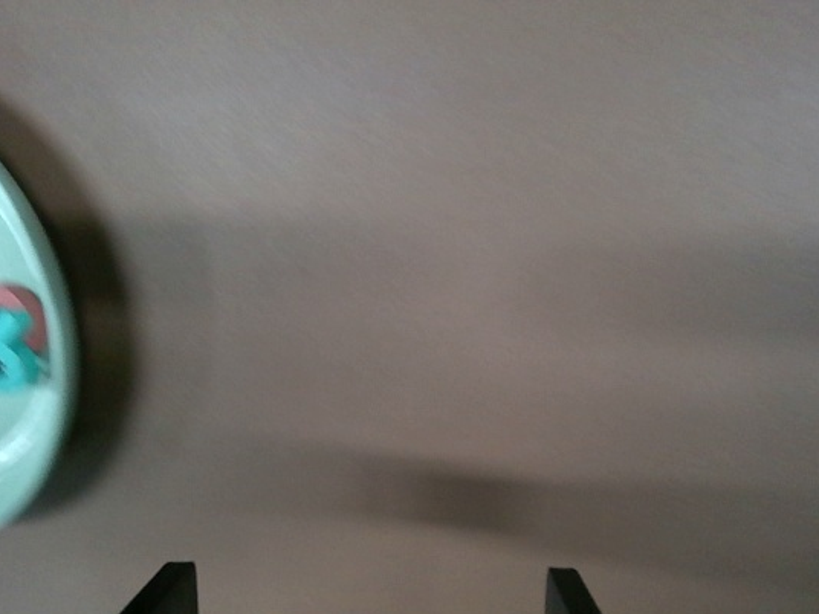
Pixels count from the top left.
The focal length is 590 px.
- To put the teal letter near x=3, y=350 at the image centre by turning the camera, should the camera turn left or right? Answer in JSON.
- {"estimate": "left"}
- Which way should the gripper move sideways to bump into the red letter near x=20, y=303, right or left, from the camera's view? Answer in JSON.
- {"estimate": "left"}
